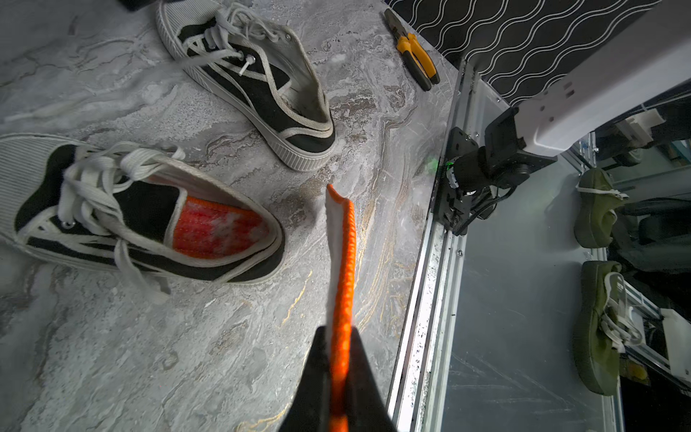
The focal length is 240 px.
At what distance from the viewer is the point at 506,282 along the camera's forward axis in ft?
1.452

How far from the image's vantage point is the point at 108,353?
20.5 centimetres

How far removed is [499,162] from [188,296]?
16.57 inches

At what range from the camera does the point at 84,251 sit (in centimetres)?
18.1

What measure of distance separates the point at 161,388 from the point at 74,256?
12.7cm

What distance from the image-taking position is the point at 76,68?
242mm

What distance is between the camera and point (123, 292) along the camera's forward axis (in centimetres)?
21.8

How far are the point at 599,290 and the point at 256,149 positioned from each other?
71.6 cm

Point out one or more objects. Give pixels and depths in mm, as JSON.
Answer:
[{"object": "orange insole", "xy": [217, 231], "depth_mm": 234}, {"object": "shoe", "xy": [123, 210], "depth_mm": 181}]

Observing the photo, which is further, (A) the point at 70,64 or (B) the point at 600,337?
(B) the point at 600,337

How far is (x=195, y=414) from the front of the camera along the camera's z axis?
0.220 m

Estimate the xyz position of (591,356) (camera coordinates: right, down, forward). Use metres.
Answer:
(0.464, 0.264, 0.445)

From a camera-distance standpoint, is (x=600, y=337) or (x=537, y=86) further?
(x=537, y=86)

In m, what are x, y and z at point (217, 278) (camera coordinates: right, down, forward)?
(-0.102, 0.058, 0.202)

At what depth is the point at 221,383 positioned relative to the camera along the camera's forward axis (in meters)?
0.234

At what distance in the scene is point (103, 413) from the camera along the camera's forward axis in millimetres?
197

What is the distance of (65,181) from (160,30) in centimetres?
20.6

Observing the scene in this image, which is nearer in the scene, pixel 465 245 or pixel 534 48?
pixel 465 245
